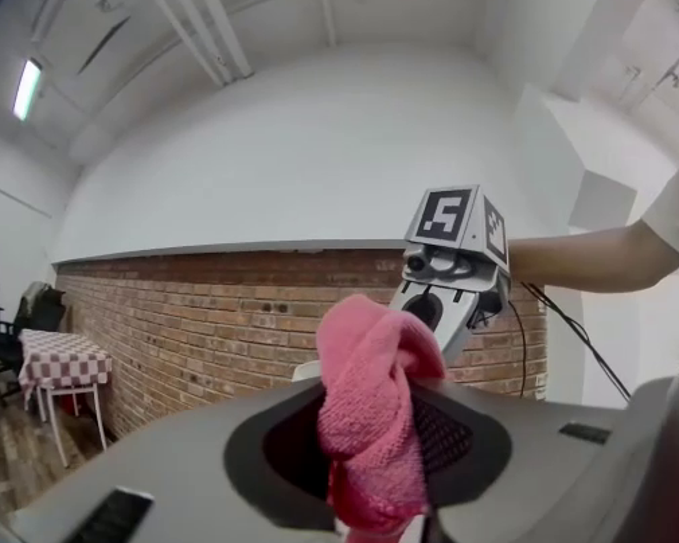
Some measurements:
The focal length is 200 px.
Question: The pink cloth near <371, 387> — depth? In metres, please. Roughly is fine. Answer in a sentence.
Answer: The range from the camera to the pink cloth near <371, 387> is 0.08 m.

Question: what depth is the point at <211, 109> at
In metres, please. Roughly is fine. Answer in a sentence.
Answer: From the lens, the point at <211, 109> is about 1.03 m away.

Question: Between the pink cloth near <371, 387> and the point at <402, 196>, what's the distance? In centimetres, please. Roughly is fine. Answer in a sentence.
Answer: distance from the pink cloth near <371, 387> to the point at <402, 196> is roughly 68 cm

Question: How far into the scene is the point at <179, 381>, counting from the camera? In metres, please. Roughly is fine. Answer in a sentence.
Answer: In camera coordinates, the point at <179, 381> has a depth of 0.78 m.

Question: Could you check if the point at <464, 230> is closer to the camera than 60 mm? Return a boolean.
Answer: false

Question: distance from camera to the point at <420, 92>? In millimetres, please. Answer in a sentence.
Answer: The point at <420, 92> has a depth from the camera of 770 mm.

